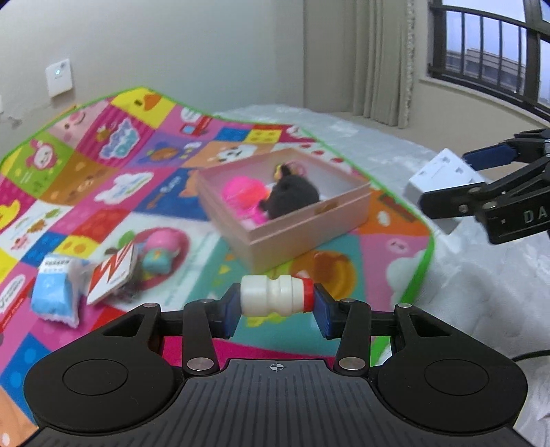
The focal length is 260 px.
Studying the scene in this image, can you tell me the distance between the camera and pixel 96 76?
833 millimetres

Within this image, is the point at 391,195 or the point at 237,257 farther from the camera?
the point at 391,195

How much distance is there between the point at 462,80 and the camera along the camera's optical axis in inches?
40.74

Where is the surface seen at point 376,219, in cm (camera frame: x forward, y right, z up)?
(38.2, 15.7, 1.0)

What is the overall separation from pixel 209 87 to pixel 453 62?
1.473 m

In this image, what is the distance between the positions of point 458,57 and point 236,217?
1.688 m

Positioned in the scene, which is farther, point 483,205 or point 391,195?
point 391,195

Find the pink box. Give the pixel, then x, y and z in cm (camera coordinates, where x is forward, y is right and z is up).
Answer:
[292, 234], at (29.7, 1.9, -1.0)

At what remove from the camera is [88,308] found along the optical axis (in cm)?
24.4

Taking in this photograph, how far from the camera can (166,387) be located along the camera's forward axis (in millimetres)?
49

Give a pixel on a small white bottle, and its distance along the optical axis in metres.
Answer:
[275,296], 0.134 metres

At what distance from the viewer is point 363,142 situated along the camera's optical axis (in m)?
0.716

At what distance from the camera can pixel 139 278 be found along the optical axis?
0.959 ft

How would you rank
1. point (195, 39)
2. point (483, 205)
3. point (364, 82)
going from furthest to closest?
point (364, 82), point (195, 39), point (483, 205)

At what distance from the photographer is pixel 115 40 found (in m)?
0.790

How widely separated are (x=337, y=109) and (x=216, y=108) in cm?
89.7

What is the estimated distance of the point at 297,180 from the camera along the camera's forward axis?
1.153 feet

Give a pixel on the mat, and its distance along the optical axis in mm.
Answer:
(144, 179), 533 mm

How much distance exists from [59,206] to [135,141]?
12.45 inches

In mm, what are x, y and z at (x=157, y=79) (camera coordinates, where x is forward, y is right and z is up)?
(1030, -590, 726)
